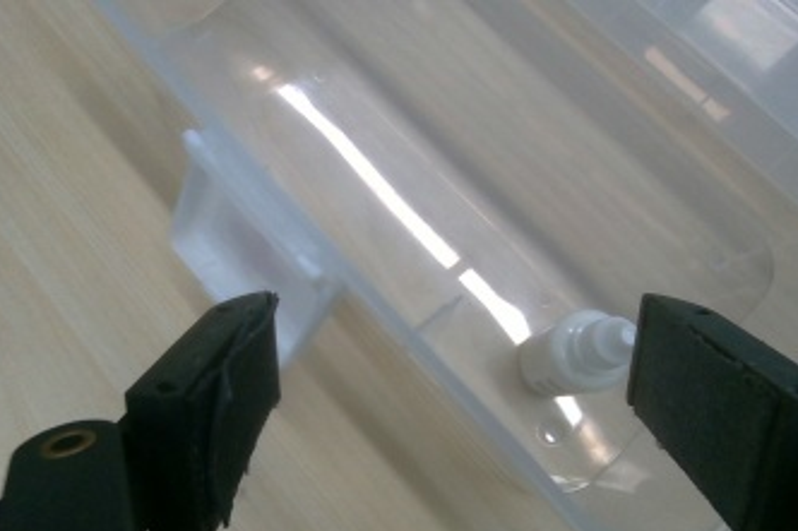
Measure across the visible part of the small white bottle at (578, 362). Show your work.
Actual span ≈ 3.0 cm
Edge pixels: (574, 314), (581, 393)
Apparent span = √((581 - 574)² + (393 - 314)²) = 79 px
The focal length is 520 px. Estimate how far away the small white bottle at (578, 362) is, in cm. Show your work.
Depth = focal length × actual span / apparent span = 520 × 3.0 / 79 = 19.7 cm
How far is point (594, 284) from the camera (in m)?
0.253
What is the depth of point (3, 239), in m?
0.250
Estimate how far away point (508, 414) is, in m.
0.237
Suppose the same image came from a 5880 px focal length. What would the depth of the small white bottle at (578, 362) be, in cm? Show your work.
Depth = focal length × actual span / apparent span = 5880 × 3.0 / 79 = 223.3 cm
